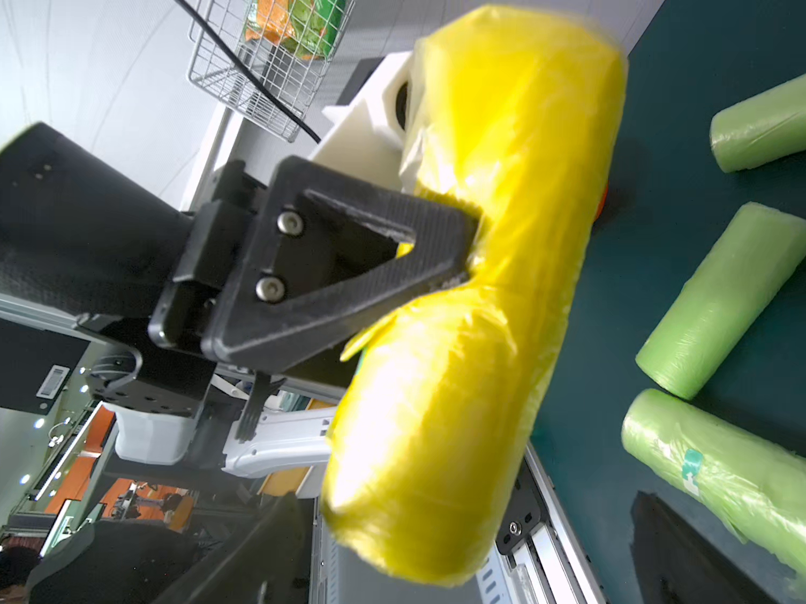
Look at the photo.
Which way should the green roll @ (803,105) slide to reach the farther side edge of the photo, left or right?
left
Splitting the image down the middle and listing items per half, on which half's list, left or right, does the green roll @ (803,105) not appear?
left
